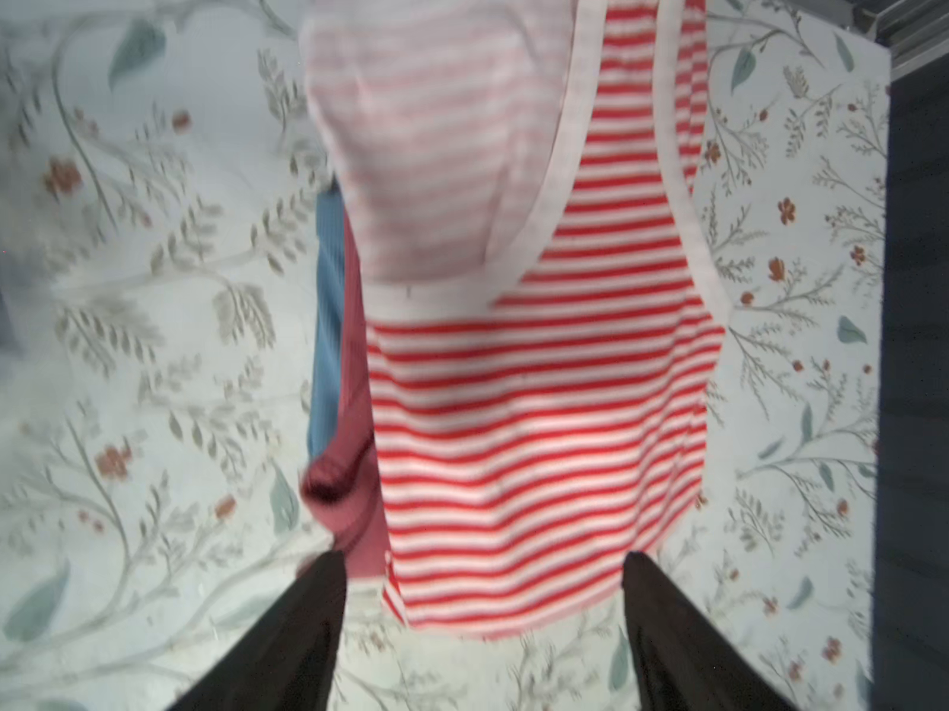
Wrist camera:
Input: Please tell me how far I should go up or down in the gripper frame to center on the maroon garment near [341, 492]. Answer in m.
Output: 0.027 m down
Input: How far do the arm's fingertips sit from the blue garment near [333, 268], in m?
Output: 0.138 m
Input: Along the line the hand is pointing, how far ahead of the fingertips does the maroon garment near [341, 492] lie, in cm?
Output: 5.1 cm
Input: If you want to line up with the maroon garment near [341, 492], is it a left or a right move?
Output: left
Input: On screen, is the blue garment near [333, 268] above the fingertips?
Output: yes
